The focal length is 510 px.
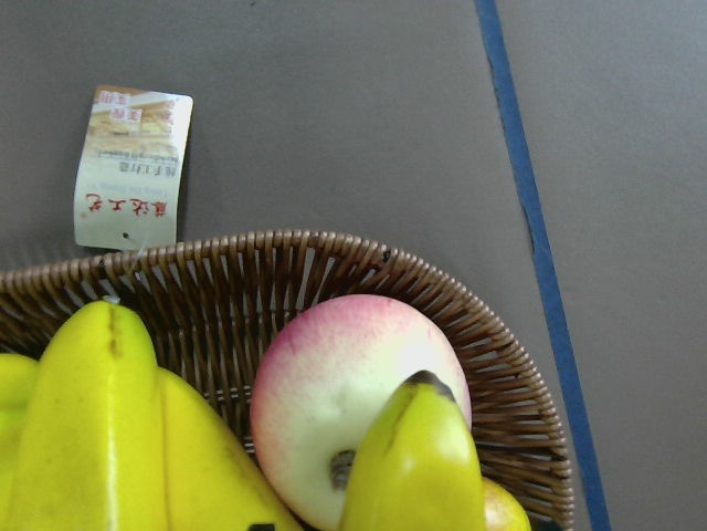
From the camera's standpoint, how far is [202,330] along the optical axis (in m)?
0.222

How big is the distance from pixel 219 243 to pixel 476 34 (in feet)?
0.528

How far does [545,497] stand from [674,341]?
11.3 cm

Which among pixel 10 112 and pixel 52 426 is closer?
pixel 52 426

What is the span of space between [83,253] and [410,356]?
154 millimetres

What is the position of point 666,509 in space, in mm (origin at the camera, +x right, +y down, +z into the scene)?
(160, 126, 261)

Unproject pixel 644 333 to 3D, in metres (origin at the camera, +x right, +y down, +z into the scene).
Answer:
(0.147, 0.035, 0.259)

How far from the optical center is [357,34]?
0.789ft

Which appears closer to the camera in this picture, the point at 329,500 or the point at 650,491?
the point at 329,500

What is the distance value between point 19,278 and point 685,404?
30.7 centimetres

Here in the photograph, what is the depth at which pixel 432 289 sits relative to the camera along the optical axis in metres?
0.204

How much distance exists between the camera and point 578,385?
0.254 m

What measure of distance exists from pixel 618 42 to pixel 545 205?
0.298ft

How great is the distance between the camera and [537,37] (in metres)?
0.251

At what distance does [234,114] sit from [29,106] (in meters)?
0.089

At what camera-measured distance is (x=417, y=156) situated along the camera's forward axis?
0.801 feet

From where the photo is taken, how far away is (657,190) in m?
0.259

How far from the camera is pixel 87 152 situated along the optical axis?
220 millimetres

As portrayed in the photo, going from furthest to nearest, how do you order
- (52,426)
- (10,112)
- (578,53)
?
(578,53)
(10,112)
(52,426)

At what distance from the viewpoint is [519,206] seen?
250mm

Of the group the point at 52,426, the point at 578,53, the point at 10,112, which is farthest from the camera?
the point at 578,53

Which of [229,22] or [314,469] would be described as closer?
[314,469]

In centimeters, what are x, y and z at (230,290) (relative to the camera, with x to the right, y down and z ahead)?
(-5.1, 1.1, 21.0)
